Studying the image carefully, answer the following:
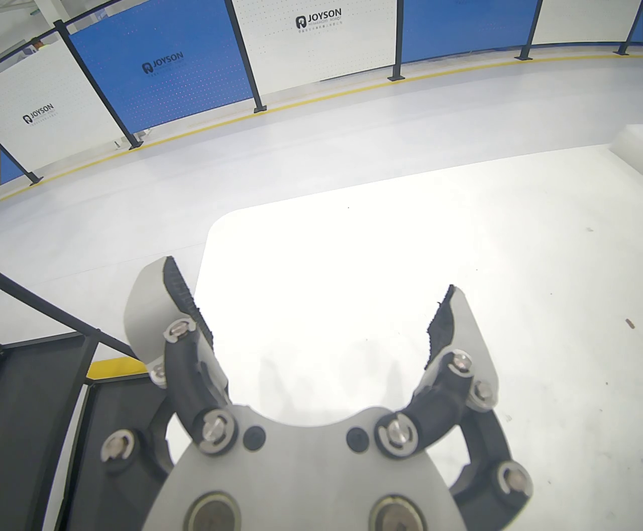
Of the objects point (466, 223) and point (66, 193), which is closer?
point (466, 223)

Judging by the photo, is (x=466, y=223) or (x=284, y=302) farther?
(x=466, y=223)

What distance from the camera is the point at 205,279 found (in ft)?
1.11

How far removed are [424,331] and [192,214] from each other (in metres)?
1.70

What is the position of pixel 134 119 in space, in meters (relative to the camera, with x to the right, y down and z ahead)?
(-1.803, -1.556, 2.377)

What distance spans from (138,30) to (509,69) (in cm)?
337.8

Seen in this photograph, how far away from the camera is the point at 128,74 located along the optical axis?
204.9cm

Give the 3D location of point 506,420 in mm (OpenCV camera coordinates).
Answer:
(166, 126, 187)

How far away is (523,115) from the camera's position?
1.58m

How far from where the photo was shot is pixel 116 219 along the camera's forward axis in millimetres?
1775

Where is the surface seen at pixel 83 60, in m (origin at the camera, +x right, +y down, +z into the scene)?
(-2.017, -1.876, 1.897)

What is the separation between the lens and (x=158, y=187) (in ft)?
6.37

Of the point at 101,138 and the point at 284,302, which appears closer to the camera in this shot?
the point at 284,302

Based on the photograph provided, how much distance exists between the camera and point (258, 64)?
210.7 cm

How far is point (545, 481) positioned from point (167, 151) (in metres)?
2.98

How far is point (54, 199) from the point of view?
229.0cm

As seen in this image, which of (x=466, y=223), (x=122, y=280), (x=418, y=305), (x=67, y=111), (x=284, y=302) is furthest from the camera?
(x=67, y=111)

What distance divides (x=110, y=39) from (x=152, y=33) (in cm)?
38.2

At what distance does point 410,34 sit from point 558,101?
1.36 meters

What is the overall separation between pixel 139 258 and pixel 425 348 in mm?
1680

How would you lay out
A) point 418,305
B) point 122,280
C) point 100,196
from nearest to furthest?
point 418,305 < point 122,280 < point 100,196

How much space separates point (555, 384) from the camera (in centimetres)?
19.4

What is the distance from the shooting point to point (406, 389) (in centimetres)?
21.6
